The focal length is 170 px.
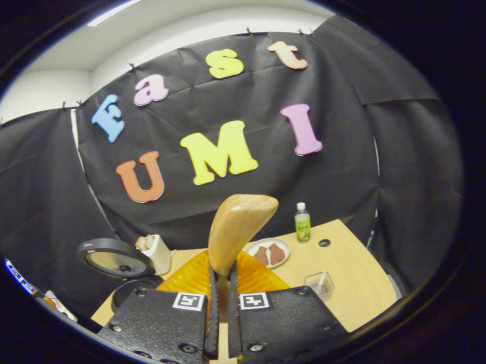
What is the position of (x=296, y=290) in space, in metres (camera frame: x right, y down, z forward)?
(0.031, 0.063, 0.064)

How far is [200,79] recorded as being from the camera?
0.72 meters

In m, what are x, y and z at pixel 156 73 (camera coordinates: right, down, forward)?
(-0.492, -0.764, 0.680)

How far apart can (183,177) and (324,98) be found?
3.094ft

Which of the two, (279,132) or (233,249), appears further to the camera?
(279,132)

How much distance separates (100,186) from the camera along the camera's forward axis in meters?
0.71

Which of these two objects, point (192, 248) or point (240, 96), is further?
point (192, 248)

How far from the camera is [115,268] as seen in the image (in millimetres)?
322

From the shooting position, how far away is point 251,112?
2.525ft

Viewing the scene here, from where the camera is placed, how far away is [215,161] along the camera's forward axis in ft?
2.66

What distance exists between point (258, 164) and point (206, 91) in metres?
0.53

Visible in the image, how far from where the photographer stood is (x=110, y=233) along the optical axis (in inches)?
29.95

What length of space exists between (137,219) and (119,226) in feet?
0.59

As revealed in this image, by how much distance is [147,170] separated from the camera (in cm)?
78.2

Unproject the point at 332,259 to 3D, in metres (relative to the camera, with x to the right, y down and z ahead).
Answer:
(0.350, 0.323, 0.481)

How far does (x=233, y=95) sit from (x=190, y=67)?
34.6 cm

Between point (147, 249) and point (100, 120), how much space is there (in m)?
0.93

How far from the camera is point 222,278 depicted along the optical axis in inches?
3.71

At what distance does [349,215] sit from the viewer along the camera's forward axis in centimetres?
86.7

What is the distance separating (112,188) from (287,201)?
1.02 meters

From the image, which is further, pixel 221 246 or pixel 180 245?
pixel 180 245
